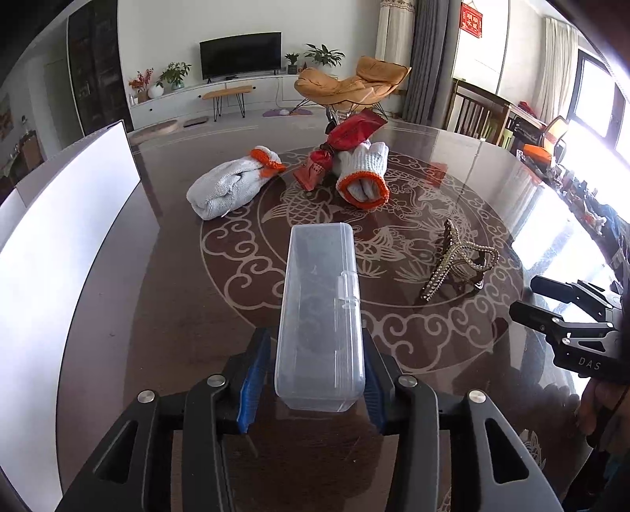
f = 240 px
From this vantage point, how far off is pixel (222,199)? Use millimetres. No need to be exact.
approximately 194 mm
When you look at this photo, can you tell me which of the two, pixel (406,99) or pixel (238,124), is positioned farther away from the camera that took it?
pixel (406,99)
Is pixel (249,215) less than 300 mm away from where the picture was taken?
yes
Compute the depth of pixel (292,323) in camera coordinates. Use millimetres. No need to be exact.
approximately 94 mm
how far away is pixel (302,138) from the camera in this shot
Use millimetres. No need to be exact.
approximately 350 mm
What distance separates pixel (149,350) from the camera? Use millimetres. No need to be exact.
approximately 134 mm
